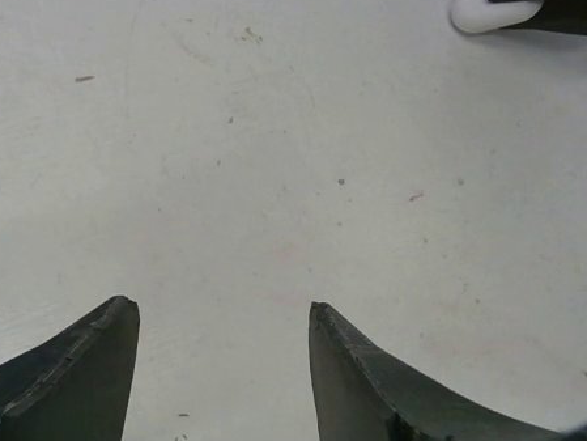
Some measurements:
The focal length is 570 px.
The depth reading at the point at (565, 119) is 19.1 inches.
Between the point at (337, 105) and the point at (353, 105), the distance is 0.5 inches.
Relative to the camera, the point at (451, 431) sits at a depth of 2.7 inches.
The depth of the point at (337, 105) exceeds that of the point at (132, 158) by 2.5 inches.
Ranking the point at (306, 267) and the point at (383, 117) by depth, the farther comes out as the point at (383, 117).
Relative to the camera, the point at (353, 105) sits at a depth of 16.7 inches.
